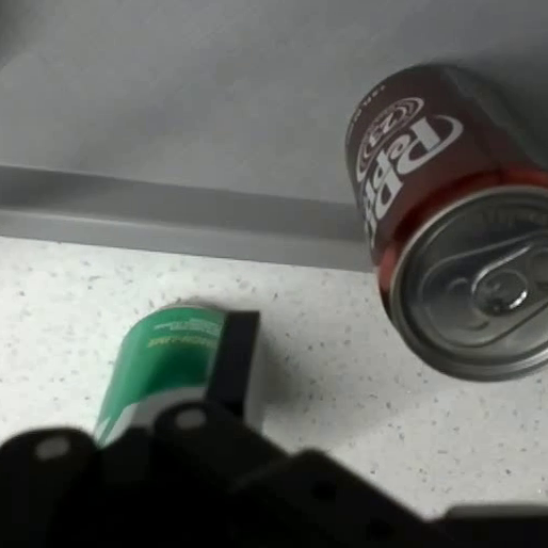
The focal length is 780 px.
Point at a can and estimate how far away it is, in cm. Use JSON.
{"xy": [492, 262], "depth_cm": 18.3}
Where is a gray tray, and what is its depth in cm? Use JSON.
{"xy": [108, 44], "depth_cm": 25.5}
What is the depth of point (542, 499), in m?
0.366
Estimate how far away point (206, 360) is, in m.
0.267
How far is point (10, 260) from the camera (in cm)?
29.1
